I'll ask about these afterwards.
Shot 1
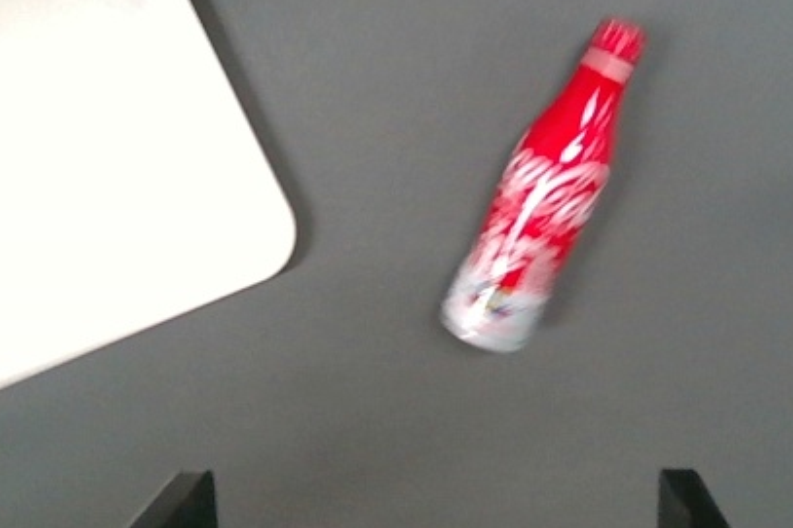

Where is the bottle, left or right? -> Right.
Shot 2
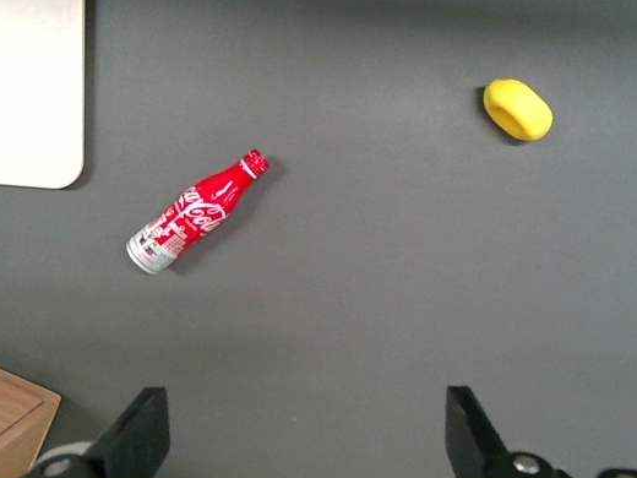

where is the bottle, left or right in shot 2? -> Left.
